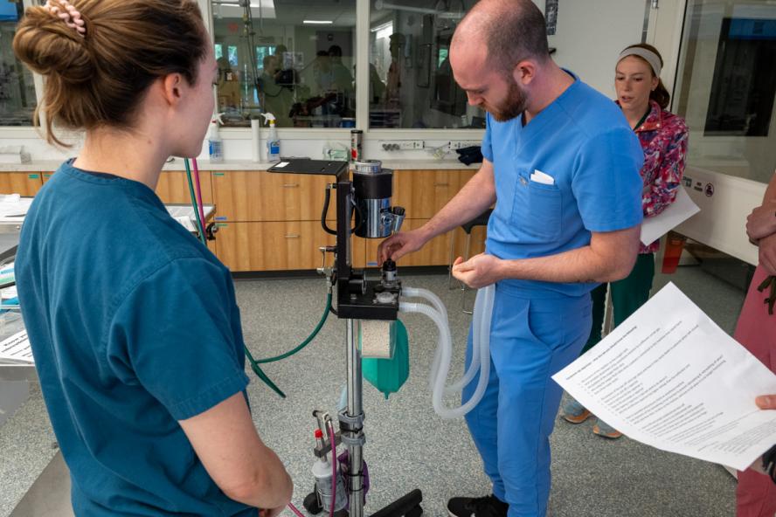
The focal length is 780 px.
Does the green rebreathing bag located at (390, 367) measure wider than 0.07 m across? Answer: yes
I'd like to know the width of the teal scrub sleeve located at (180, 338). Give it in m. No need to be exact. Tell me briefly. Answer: Approximately 0.2 m.
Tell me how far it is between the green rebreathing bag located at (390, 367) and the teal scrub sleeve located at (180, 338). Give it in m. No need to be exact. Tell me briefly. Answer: They're about 0.9 m apart.
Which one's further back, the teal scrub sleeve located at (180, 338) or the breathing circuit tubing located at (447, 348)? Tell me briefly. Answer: I think the breathing circuit tubing.
